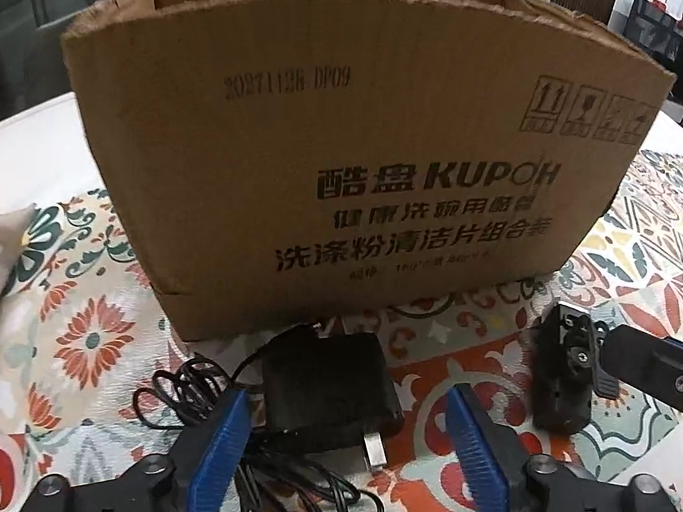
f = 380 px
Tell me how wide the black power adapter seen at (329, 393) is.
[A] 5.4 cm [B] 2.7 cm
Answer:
[A] 5.4 cm
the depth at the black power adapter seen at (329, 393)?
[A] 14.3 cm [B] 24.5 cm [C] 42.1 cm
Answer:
[A] 14.3 cm
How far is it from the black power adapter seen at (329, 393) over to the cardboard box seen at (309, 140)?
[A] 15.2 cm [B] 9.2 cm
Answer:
[B] 9.2 cm
